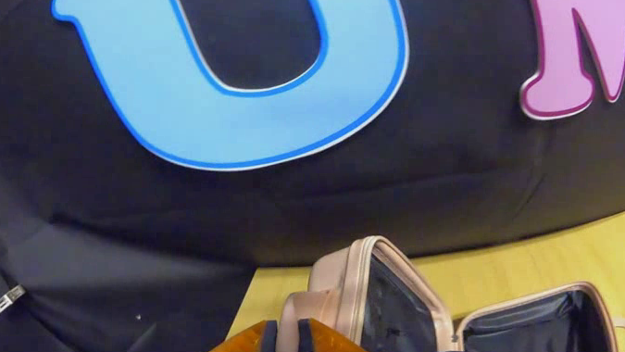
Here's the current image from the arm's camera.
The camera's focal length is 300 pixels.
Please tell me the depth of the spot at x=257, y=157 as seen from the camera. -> 0.281 metres.
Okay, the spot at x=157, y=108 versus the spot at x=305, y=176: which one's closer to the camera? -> The spot at x=157, y=108.
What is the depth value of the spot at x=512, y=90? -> 0.230 metres.
